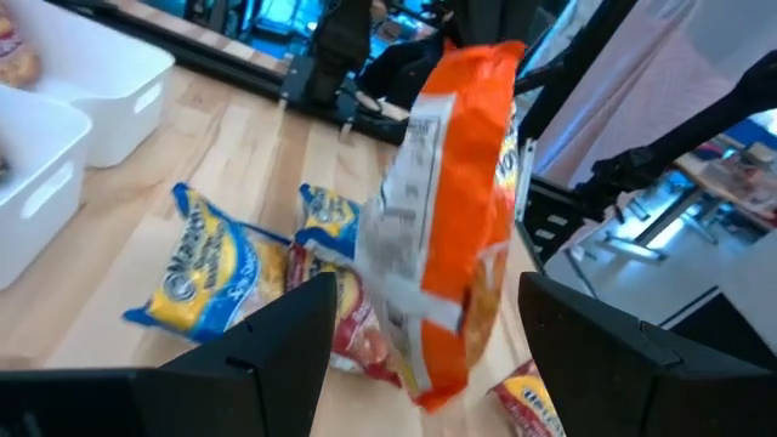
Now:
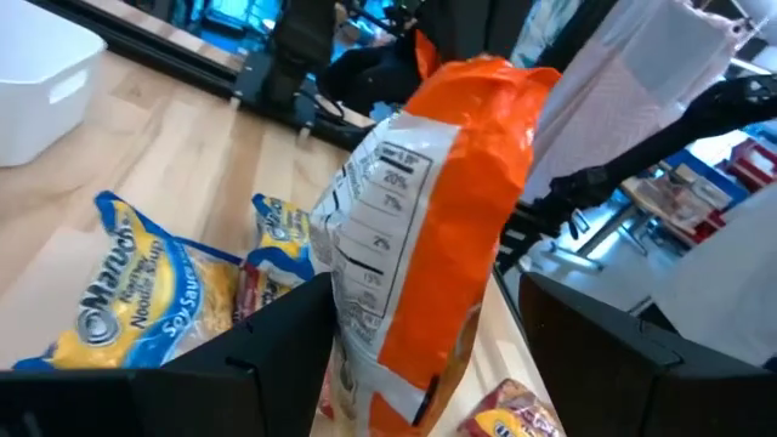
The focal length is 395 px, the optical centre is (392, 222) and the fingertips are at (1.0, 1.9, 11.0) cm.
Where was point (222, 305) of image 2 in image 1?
[275, 276]
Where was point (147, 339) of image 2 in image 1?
[216, 299]
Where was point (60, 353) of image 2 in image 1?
[154, 307]
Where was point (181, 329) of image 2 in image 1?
[243, 294]
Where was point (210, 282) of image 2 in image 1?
[265, 258]
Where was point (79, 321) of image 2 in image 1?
[166, 282]
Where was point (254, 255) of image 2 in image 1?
[301, 235]
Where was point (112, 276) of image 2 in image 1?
[188, 249]
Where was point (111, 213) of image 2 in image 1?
[185, 200]
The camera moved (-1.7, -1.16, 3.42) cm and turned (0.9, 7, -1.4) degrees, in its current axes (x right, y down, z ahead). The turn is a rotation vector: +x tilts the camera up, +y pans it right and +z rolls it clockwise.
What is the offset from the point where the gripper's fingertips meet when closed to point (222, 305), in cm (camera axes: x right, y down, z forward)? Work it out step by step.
In image 1: (275, 276)
Lens distortion: small
Without the rotation = (275, 276) rotated by (-0.9, -7, 1.4) degrees = (218, 281)
Parallax in y = 281 - 305 = -24 px
Pixels from centre = 281 - 222 = 59 px
Depth = (focal length * move down - pixels from centre * move ahead) / parallax = (395 * (-1.16) - 59 * 3.42) / (-24) = (-458.2 - 201.78) / (-24) = -659.98 / (-24) = 27.5 cm
Right of the camera = (x - centre x) * depth / focal length = (222 - 392) * 27.5 / 395 = -11.8 cm
Down from the camera = (y - centre y) * depth / focal length = (305 - 222) * 27.5 / 395 = 5.8 cm
From the fingertips = (right, down, depth) - fingertips = (-11.8, 5.8, 27.5) - (1.0, 1.9, 11.0) = (-12.8, 3.9, 16.5) cm
Between the fingers? no
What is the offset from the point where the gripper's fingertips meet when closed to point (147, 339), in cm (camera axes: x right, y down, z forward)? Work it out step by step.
In image 1: (216, 299)
Lens distortion: small
Without the rotation = (216, 299) rotated by (-0.9, -7, 1.4) degrees = (152, 306)
Parallax in y = 306 - 339 = -33 px
Pixels from centre = 306 - 222 = 84 px
Depth = (focal length * move down - pixels from centre * move ahead) / parallax = (395 * (-1.16) - 84 * 3.42) / (-33) = (-458.2 - 287.28) / (-33) = -745.48 / (-33) = 22.6 cm
Right of the camera: about -14.2 cm
Down from the camera: about 6.8 cm
From the fingertips = (right, down, depth) - fingertips = (-14.2, 6.8, 22.6) - (1.0, 1.9, 11.0) = (-15.2, 4.9, 11.6) cm
Between the fingers? no
